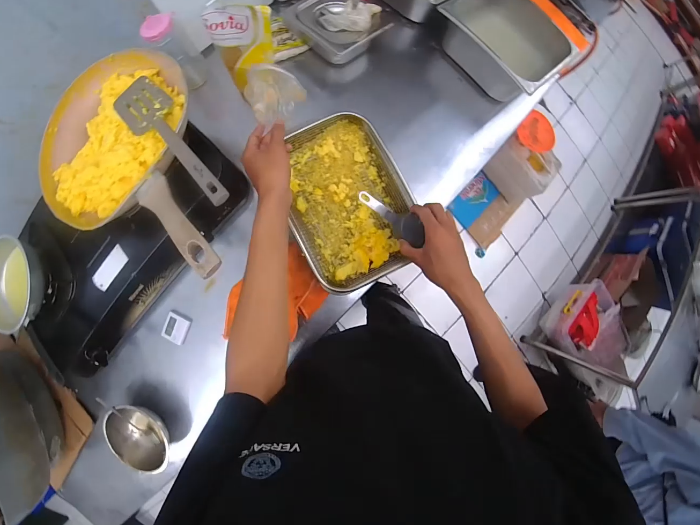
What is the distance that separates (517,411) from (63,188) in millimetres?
791

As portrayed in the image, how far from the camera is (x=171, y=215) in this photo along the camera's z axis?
361 mm

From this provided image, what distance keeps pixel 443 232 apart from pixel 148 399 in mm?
708

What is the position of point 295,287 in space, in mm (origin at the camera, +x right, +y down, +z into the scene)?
(-98, 46, 592)

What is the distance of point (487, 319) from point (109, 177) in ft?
1.978

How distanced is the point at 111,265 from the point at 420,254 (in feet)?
1.772

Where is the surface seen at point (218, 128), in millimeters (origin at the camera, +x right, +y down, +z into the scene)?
(-279, -303, 641)

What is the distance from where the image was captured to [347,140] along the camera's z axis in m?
0.607

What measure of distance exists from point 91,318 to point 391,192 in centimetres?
64.6

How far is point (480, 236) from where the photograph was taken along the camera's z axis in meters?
1.524

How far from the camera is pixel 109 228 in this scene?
1.585 ft

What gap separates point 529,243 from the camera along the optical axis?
5.164ft

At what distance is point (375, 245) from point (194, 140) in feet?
1.285

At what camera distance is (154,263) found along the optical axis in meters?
0.517

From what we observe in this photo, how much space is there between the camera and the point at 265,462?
21.7cm

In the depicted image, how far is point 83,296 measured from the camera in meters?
0.500

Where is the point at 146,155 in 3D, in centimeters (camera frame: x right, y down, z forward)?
(-30.4, -17.3, 41.7)

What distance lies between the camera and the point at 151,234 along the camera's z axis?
0.499 meters
